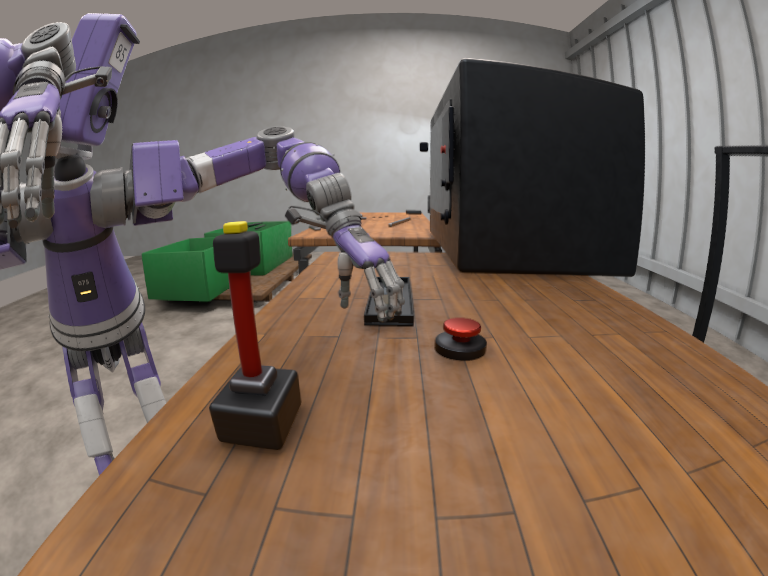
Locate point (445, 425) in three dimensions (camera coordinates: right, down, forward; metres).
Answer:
(0.081, 0.181, 0.441)

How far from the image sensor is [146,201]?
21.85 inches

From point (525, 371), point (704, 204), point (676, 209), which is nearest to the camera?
point (525, 371)

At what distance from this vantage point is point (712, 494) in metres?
0.237

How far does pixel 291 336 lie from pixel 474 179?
0.805m

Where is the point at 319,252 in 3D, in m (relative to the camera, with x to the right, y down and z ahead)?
(-1.183, -0.651, 6.456)

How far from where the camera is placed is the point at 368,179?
6.156 m

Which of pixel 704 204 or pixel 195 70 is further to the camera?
pixel 195 70

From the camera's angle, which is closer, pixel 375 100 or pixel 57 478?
pixel 57 478

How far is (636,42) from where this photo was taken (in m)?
3.293

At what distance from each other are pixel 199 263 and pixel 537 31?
695.9cm

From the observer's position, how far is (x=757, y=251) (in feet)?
6.543

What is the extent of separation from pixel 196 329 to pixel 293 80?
504.3 centimetres

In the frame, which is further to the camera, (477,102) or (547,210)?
(547,210)

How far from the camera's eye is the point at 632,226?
45.44 inches

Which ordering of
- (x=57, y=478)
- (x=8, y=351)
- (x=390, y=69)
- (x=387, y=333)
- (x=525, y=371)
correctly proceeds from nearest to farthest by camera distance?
(x=525, y=371), (x=387, y=333), (x=57, y=478), (x=8, y=351), (x=390, y=69)

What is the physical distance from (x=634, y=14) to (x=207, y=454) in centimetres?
602.8

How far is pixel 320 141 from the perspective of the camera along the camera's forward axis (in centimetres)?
599.1

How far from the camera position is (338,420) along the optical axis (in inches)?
17.84

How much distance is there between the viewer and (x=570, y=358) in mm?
606

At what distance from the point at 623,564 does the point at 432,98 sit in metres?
6.614

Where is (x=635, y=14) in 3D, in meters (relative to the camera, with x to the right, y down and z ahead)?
(3.469, -3.773, 3.005)

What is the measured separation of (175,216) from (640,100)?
7657mm
